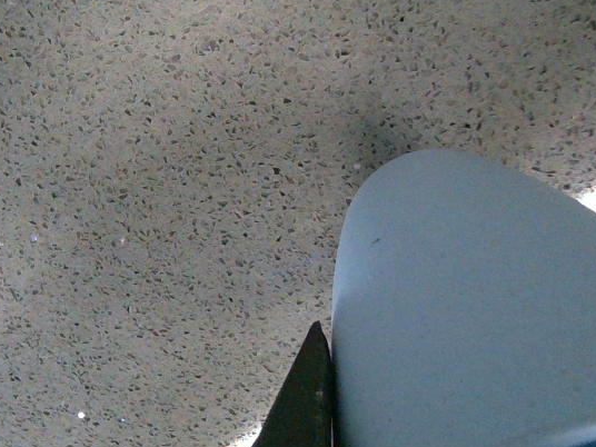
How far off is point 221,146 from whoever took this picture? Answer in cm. Around 17.2 centimeters
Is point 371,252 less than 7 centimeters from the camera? No
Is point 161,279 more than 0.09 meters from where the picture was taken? Yes
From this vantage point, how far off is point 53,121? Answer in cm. Around 17.4 centimeters
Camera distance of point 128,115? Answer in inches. Around 6.8 inches
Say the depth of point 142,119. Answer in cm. Around 17.2 centimeters
